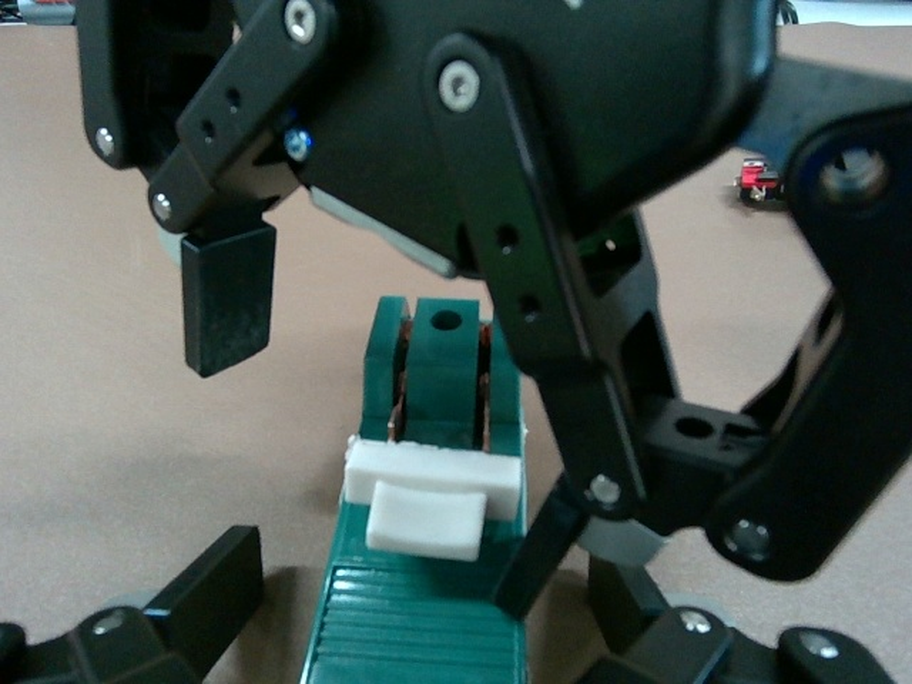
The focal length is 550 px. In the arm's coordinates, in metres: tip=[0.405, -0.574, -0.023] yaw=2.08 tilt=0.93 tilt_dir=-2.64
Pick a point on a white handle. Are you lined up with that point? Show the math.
White handle: at (431, 499)
Spot straight below the gripper: (425, 556)
Error right in the picture ≈ 0.003 m
Error up in the picture ≈ -0.017 m (measured in the arm's xy plane; from this camera angle, the point appears above the landing spot)
Picture right, in the arm's axes = (cos(yaw), sin(yaw)) = (cos(2.08), sin(2.08)) = (-0.487, 0.873)
Picture up, in the arm's axes = (-sin(yaw), cos(yaw)) = (-0.873, -0.487)
Move = error right × picture right + error up × picture up = 0.003 × (-0.487, 0.873) + (-0.017) × (-0.873, -0.487) = (0.013, 0.011) m
New position = tip + move = (0.405, -0.574) + (0.013, 0.011) = (0.418, -0.563) m
Distance to move = √(0.013² + 0.011²) = 0.017 m
Lined up (within 0.02 m)? 0.017 < 0.02, so yes
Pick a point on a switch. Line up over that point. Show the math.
Switch: at (421, 627)
Spot straight below the gripper: (425, 556)
Error right in the picture ≈ 0.002 m
Error up in the picture ≈ -0.037 m
Picture right, in the arm's axes = (cos(yaw), sin(yaw)) = (cos(2.08), sin(2.08)) = (-0.487, 0.873)
Picture up, in the arm's axes = (-sin(yaw), cos(yaw)) = (-0.873, -0.487)
Move = error right × picture right + error up × picture up = 0.002 × (-0.487, 0.873) + (-0.037) × (-0.873, -0.487) = (0.031, 0.020) m
New position = tip + move = (0.405, -0.574) + (0.031, 0.020) = (0.436, -0.554) m
Distance to move = √(0.031² + 0.020²) = 0.037 m
Lined up before moving (within 0.02 m)? 0.037 ≥ 0.02, so no
